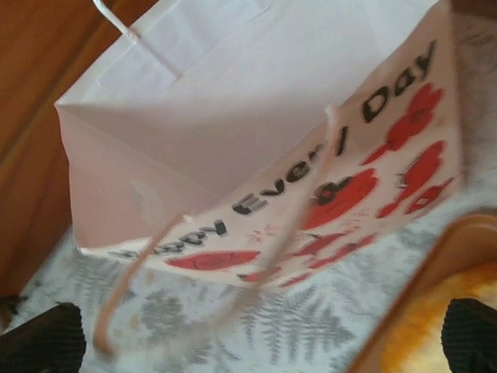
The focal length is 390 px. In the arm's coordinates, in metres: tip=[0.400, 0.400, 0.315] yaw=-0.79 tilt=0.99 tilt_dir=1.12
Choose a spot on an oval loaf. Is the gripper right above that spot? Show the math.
Oval loaf: pixel (422, 345)
Spot straight below the gripper: (408, 354)
Gap right in the image ~ 0.011 m
Gap up in the image ~ 0.006 m
Image right, in the arm's axes = (cos(yaw), sin(yaw)) = (cos(-0.79), sin(-0.79)) = (0.704, -0.710)
Image up, in the arm's axes = (-sin(yaw), cos(yaw)) = (0.710, 0.704)
Move = gap right * image right + gap up * image up = 0.011 * (0.704, -0.710) + 0.006 * (0.710, 0.704) = (0.012, -0.004) m
Target = tip + move = (0.400, 0.400) + (0.012, -0.004) = (0.412, 0.396) m
Distance to move = sqrt(0.012**2 + (-0.004)**2) = 0.013 m
Lined up (within 0.02 m)? 0.013 < 0.02, so yes
